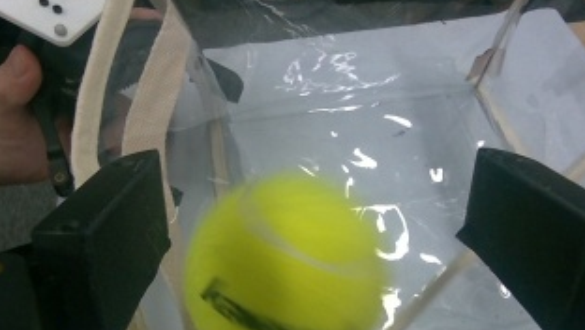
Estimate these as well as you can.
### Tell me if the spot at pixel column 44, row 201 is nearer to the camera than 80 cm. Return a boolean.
false

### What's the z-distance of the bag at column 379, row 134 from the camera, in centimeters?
35.5 cm

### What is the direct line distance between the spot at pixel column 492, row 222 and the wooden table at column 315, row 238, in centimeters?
no wooden table visible

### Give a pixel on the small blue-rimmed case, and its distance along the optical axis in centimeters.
no small blue-rimmed case in this image

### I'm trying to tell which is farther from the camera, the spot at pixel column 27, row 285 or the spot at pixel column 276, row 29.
the spot at pixel column 276, row 29

